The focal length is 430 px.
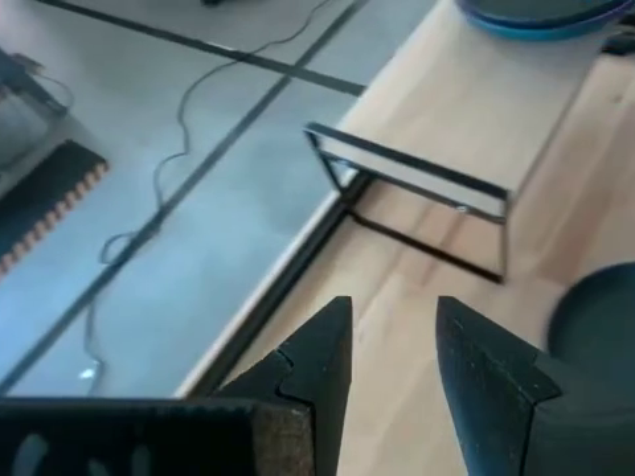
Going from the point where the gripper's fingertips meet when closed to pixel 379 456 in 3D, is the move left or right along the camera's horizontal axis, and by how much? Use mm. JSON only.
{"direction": "right", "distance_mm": 38}

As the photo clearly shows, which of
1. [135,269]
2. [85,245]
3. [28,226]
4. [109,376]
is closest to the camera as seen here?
[109,376]

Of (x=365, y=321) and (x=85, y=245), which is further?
(x=85, y=245)

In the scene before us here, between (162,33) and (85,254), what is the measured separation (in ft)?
5.501

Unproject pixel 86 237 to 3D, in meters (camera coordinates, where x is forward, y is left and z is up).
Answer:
(2.064, 1.047, 0.002)

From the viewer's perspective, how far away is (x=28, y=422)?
36 millimetres

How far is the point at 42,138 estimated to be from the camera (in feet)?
8.708

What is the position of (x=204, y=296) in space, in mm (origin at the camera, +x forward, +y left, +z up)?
(1663, 421, -222)

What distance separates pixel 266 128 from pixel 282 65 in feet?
1.521

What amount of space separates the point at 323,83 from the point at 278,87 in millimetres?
247

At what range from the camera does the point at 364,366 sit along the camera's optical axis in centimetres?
45.6

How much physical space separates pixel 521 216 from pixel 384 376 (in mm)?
246

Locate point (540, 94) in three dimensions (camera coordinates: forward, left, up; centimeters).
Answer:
(38.2, -20.9, 13.5)

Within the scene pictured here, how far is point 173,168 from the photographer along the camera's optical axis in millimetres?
2127

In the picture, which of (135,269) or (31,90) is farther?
(31,90)

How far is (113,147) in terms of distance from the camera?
238.1 cm

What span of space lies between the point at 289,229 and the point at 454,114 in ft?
4.331

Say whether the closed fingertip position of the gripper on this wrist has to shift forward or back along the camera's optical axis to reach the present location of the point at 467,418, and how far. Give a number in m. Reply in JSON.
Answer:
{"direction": "back", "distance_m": 0.026}

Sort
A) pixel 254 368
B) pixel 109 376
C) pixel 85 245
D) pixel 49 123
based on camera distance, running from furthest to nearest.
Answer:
pixel 49 123, pixel 85 245, pixel 109 376, pixel 254 368

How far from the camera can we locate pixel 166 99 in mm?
2468

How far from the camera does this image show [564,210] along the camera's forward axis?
18.55 inches

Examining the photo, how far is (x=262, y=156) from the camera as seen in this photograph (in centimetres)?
197.5

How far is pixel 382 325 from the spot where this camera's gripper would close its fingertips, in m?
0.378

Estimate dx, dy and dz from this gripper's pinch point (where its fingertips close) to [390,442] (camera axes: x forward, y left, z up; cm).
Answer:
(30.0, -5.0, -17.9)

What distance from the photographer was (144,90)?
2.588m

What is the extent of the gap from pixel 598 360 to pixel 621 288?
0.078m

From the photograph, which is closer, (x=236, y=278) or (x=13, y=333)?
(x=236, y=278)
